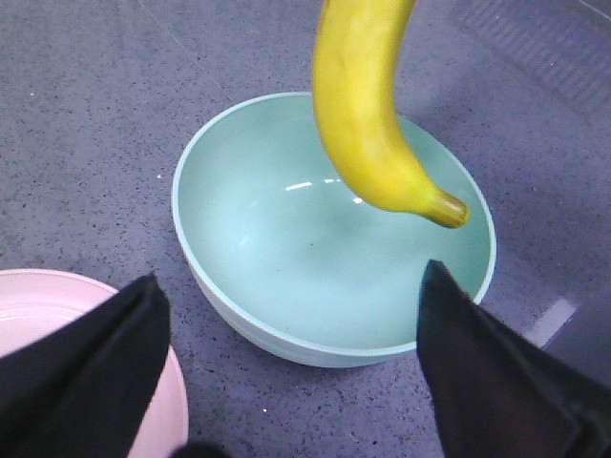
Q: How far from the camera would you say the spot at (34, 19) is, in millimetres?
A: About 490 millimetres from the camera.
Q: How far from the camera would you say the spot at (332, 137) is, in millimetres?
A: About 200 millimetres from the camera.
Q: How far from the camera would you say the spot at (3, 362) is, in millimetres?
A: About 73 millimetres from the camera.
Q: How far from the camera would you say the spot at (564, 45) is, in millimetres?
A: About 683 millimetres from the camera.
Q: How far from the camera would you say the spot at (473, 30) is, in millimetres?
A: About 660 millimetres from the camera.
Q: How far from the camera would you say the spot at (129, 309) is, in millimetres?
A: About 93 millimetres from the camera.
